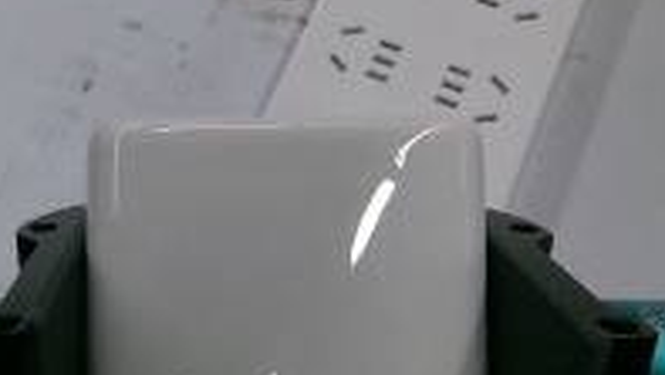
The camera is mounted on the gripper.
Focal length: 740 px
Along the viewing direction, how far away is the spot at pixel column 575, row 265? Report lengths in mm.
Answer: 278 mm
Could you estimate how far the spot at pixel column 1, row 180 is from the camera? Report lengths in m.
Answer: 0.270 m
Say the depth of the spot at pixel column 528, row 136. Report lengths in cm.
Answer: 26.2 cm
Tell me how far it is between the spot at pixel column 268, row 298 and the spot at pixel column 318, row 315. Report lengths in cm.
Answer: 0.5 cm
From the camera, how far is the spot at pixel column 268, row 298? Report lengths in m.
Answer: 0.073 m
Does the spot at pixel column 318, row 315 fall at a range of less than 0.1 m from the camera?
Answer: Yes
